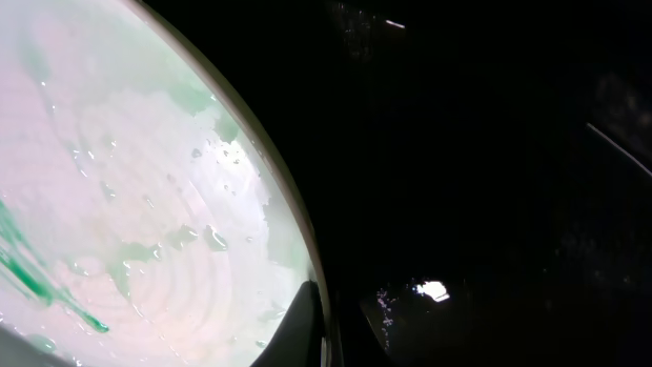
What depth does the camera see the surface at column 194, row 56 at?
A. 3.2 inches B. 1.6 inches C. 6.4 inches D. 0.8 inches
A.

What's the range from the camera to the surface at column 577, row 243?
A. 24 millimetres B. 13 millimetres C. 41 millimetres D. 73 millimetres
D.

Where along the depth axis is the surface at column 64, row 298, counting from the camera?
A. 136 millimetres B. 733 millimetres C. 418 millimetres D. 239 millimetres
A.

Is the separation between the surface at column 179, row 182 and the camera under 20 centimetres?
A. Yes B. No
A.

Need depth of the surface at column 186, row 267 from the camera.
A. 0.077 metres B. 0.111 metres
B.

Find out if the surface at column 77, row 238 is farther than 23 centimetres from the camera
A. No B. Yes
A.

